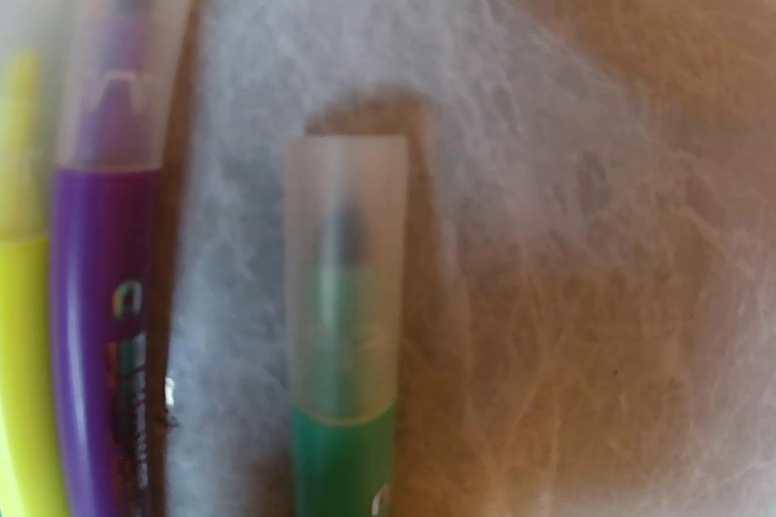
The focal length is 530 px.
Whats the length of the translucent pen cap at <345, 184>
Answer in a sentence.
I'd say 3.7 cm.
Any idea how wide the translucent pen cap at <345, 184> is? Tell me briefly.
1.5 cm, roughly.
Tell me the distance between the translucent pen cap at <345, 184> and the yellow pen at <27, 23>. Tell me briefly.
~5.5 cm
